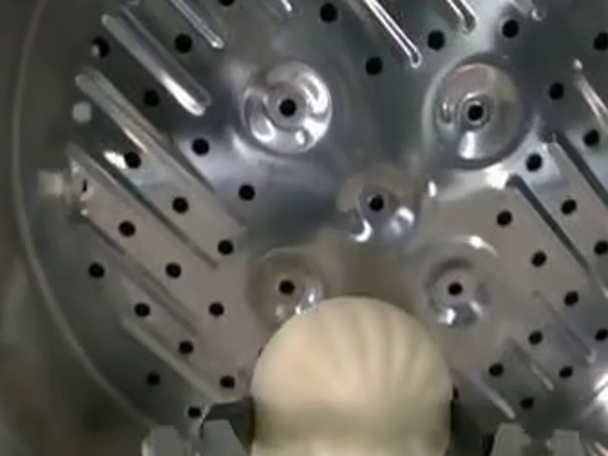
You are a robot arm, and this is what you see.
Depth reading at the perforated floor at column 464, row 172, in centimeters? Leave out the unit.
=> 23.8
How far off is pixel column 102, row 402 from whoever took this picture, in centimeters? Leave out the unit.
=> 25.2
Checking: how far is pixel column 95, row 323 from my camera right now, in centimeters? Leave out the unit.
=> 25.5
